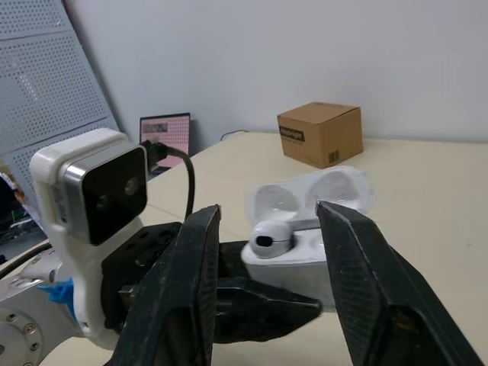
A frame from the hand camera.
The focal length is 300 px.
(1) Does the white earbud at pixel (x=271, y=236) measure wider than 0.7 cm across? (yes/no)
Solution: Yes
